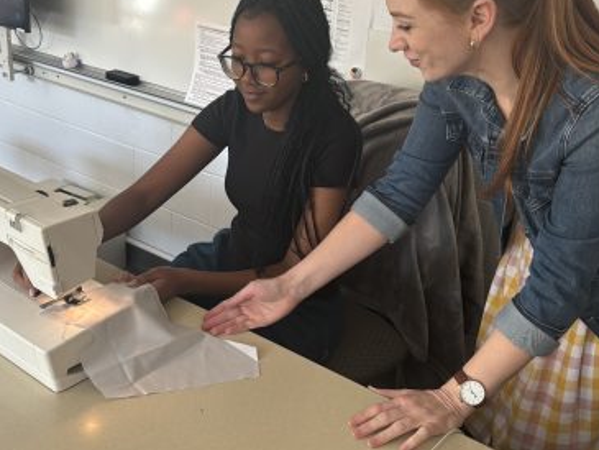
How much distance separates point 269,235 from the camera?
164 cm

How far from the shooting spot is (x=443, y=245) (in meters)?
1.55

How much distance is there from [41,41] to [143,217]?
1.44m

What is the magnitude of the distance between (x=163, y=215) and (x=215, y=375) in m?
1.68

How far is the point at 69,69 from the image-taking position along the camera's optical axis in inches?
106

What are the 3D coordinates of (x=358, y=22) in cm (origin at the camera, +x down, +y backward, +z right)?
(-53, -196, 15)

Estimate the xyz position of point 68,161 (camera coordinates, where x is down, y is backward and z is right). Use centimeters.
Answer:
(-25, -295, -90)

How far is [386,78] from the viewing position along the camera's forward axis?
6.44 feet

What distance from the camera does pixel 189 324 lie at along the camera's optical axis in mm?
1248

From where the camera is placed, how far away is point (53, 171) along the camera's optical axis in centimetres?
304

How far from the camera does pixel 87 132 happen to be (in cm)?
281

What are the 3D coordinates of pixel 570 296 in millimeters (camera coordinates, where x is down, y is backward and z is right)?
(96, -1044, 367)

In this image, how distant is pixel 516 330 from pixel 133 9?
1.82 m

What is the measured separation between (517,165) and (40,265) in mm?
707

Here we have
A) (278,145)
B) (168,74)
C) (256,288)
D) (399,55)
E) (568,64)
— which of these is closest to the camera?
(568,64)

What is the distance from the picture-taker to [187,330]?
1201 millimetres

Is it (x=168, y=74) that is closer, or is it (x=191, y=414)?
(x=191, y=414)

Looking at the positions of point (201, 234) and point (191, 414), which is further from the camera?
point (201, 234)

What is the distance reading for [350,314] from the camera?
1709 mm

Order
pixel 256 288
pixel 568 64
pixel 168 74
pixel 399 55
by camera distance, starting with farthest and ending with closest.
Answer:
pixel 168 74 → pixel 399 55 → pixel 256 288 → pixel 568 64

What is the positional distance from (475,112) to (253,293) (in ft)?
1.56

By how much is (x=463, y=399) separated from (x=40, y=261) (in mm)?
615
